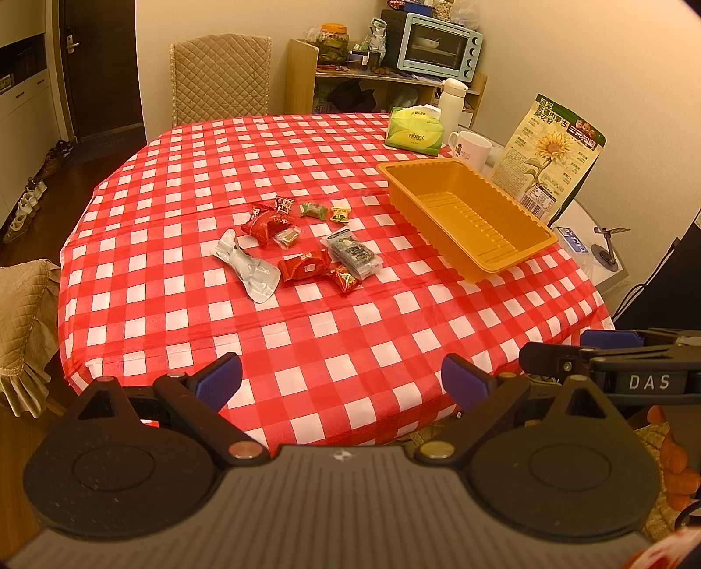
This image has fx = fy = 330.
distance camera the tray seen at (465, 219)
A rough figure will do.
approx. 23 inches
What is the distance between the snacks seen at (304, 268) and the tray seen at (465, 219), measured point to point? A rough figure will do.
approx. 13 inches
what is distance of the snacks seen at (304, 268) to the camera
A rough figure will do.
approx. 16 inches
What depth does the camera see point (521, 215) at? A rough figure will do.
approx. 20 inches
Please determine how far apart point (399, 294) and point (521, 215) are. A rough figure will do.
approx. 12 inches
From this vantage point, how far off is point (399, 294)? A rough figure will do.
approx. 16 inches
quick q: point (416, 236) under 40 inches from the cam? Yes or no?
yes
